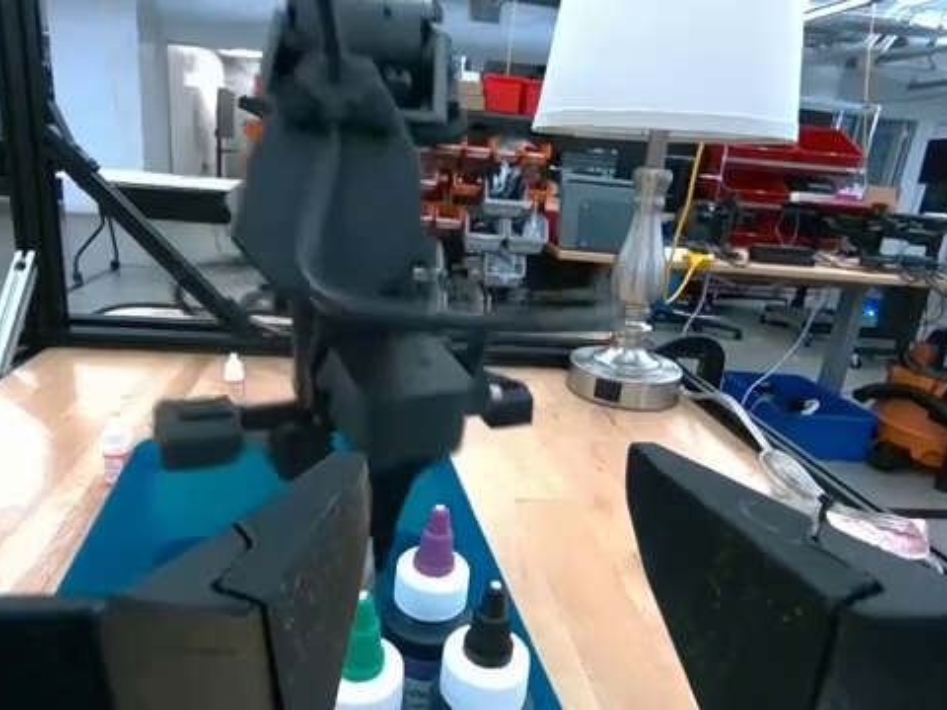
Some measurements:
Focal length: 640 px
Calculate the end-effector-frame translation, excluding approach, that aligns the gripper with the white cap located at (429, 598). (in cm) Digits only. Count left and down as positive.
1.3, 10.5
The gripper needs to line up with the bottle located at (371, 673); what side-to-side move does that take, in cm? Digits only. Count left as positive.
3.0
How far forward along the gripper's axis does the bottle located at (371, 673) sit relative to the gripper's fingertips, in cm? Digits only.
4.7
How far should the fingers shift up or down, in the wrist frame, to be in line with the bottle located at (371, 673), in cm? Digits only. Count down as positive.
9.7
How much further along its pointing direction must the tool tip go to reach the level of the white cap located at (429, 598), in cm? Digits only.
8.7
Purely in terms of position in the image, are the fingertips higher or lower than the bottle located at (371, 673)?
higher
